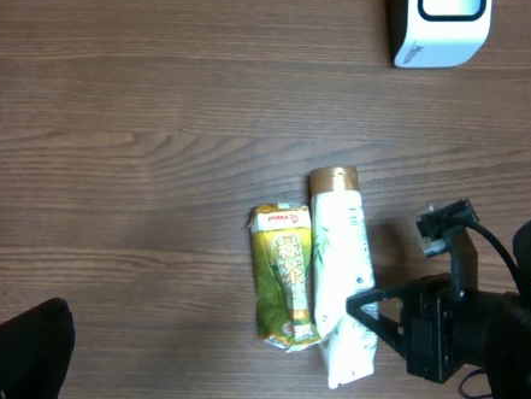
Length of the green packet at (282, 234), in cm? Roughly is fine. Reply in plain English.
Maybe 14 centimeters.
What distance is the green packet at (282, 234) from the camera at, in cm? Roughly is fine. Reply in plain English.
Roughly 37 centimeters from the viewpoint.
